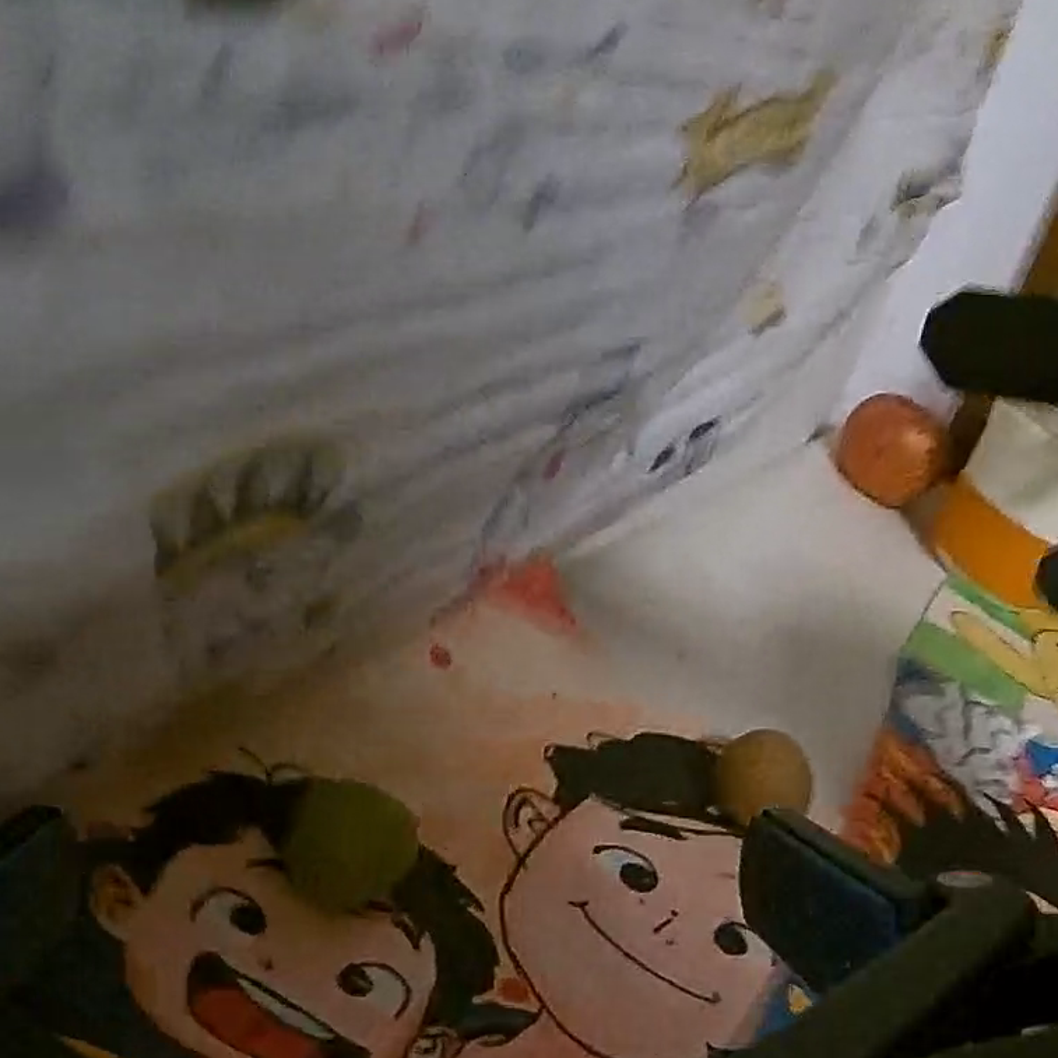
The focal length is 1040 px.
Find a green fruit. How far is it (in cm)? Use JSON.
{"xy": [348, 850], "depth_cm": 19.7}
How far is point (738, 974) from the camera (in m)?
0.22
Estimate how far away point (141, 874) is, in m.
0.19
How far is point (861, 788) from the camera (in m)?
0.30
